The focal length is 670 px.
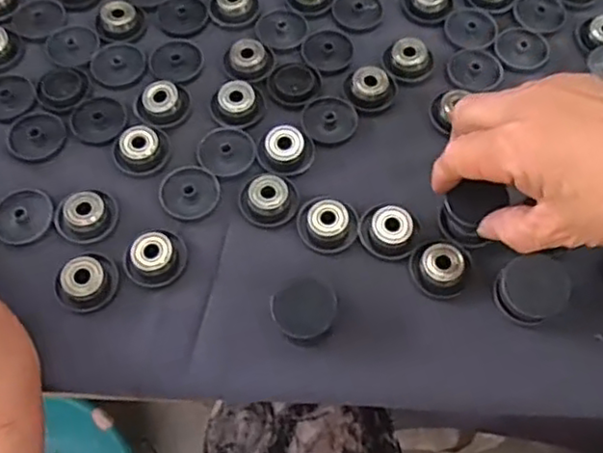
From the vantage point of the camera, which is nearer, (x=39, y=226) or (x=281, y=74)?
(x=39, y=226)

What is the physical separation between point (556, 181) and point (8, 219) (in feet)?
0.944

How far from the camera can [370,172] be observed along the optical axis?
39.0 centimetres

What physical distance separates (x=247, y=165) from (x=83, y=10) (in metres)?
0.170

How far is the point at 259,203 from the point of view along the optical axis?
372mm

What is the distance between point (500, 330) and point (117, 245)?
213 mm

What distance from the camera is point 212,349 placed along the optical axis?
34.9cm

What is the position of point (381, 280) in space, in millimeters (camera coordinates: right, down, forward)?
(44, 30, 363)

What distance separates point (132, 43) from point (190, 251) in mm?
154

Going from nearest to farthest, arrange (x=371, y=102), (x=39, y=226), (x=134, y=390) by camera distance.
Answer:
(x=134, y=390), (x=39, y=226), (x=371, y=102)

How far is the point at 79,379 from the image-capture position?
344 millimetres

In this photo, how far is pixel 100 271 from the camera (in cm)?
35.6

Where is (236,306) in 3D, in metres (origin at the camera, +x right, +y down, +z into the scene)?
(-0.035, 0.043, 0.359)

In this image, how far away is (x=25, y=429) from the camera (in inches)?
12.35

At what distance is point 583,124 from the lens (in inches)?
10.84

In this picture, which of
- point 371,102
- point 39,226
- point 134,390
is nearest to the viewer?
point 134,390

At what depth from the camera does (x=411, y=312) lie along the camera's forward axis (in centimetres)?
36.2

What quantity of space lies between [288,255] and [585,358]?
0.168 m

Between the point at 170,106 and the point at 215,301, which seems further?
the point at 170,106

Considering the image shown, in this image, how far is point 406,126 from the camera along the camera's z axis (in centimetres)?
40.4

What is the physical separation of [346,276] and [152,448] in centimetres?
52.3

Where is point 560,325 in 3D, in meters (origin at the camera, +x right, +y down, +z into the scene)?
(0.136, 0.052, 0.352)

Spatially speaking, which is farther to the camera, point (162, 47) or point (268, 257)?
point (162, 47)
